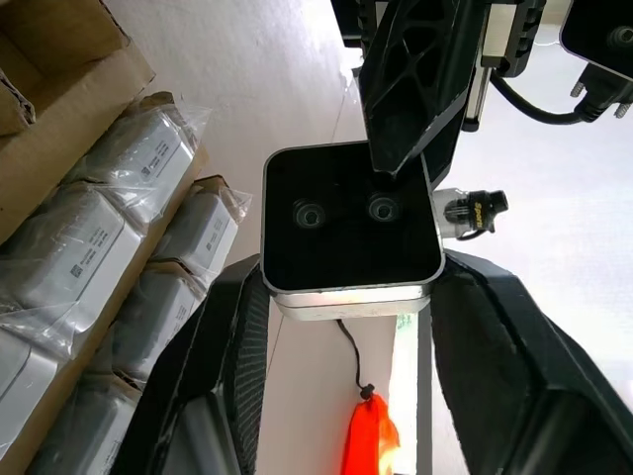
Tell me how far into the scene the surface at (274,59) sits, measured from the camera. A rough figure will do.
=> The camera is 38 cm from the surface at (274,59).
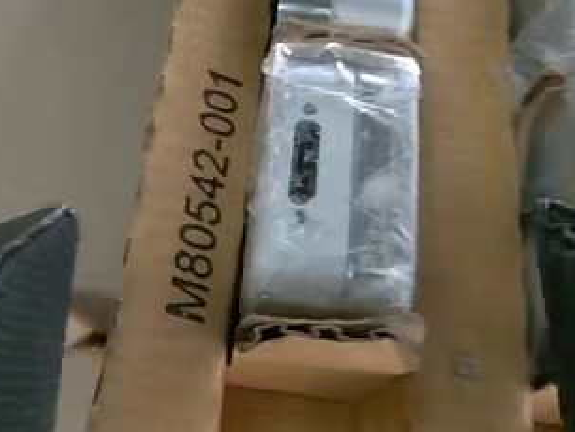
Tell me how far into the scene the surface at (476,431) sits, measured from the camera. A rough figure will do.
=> The camera is 10 cm from the surface at (476,431).
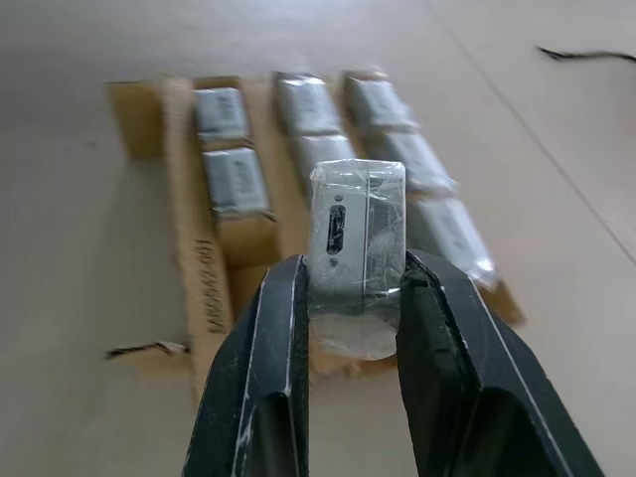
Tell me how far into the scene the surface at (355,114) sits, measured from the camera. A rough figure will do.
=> The camera is 23 cm from the surface at (355,114).
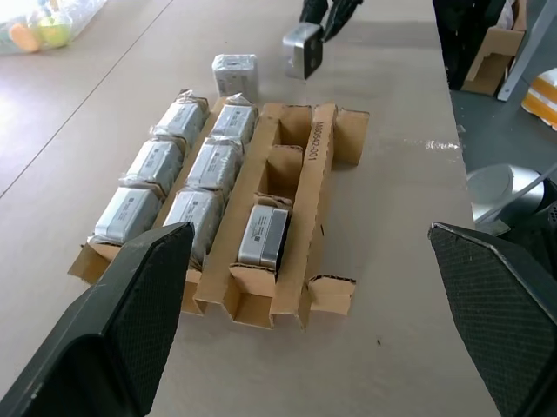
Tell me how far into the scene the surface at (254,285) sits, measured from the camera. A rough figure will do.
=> The camera is 20 cm from the surface at (254,285).
